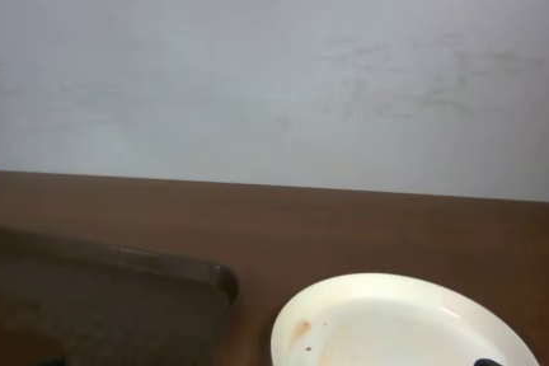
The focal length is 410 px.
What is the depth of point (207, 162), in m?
0.638
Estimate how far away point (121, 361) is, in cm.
32.3
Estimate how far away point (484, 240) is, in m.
0.488
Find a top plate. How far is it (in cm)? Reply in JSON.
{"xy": [404, 356], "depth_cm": 31.6}
